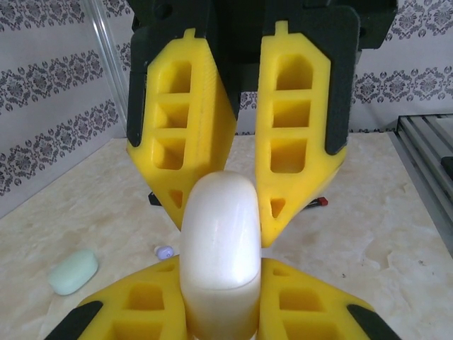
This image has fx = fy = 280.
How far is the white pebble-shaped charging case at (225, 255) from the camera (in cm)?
6.7
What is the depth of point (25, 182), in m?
0.565
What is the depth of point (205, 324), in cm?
6.5
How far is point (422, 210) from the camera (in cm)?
37.3
